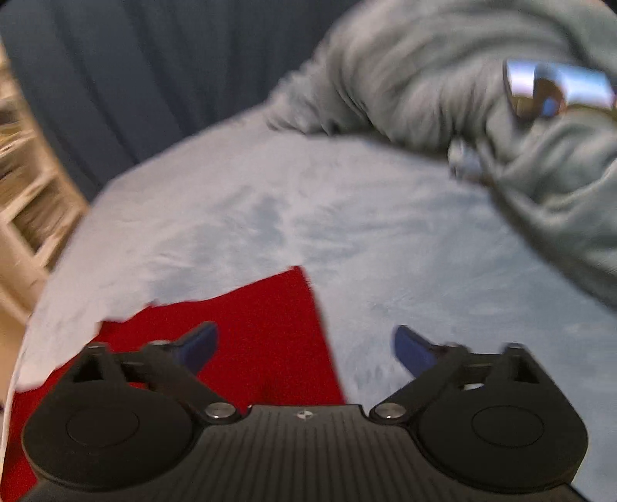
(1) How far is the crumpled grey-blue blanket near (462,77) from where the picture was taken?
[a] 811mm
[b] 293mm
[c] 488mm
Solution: b
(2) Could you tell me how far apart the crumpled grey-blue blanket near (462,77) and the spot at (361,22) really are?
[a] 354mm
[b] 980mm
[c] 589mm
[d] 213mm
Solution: d
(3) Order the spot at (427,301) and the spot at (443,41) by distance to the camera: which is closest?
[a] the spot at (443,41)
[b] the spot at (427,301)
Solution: b
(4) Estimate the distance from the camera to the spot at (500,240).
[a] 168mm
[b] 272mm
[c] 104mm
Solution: b
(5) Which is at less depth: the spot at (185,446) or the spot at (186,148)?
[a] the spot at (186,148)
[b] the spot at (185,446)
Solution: b
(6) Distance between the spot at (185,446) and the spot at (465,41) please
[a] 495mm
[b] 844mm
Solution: a
